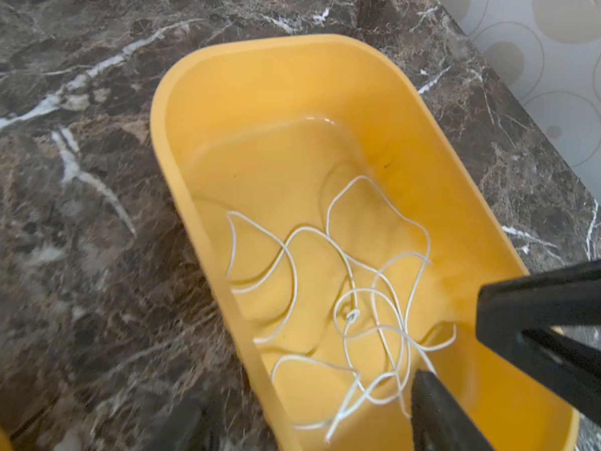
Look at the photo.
What depth does the camera see the spot at column 0, row 50 at? Maybe 19.2 cm.
What depth does the camera see the spot at column 71, row 331 at? Maybe 16.4 cm.
What depth does the camera see the spot at column 593, row 432 at? Maybe 25.9 cm.
